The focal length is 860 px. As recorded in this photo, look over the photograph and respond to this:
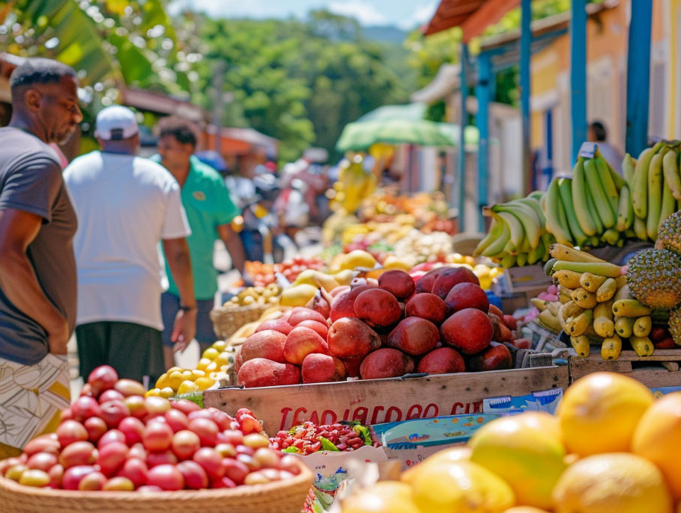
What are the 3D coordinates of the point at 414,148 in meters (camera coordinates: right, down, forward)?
(3.14, -4.60, 37.03)

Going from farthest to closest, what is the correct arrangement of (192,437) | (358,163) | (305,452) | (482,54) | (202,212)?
(358,163)
(482,54)
(202,212)
(305,452)
(192,437)

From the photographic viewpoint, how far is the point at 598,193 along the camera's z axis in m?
4.22

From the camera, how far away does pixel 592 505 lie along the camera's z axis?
1.69m

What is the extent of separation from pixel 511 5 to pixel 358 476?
8489 millimetres

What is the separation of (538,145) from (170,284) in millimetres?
19846

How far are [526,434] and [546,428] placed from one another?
0.22ft

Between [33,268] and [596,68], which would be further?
[596,68]

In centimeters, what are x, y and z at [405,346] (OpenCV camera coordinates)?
(24, 34, 327)

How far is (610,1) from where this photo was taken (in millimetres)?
13307

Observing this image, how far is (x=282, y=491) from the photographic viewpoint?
82.1 inches

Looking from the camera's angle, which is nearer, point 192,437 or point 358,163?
point 192,437

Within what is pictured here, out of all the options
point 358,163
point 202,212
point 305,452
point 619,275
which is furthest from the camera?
point 358,163

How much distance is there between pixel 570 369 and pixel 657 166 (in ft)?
4.49

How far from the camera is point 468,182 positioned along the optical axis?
58.9 feet

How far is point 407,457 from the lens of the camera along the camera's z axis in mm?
2739

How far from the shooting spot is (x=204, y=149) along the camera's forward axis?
2986cm

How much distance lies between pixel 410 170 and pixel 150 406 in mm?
36736

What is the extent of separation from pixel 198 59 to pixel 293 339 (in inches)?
999

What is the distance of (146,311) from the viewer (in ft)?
15.9

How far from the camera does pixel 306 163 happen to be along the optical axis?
1026 inches

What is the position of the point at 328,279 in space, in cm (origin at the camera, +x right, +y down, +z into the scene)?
(-7, 14, 506)

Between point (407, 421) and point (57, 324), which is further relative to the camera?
point (57, 324)
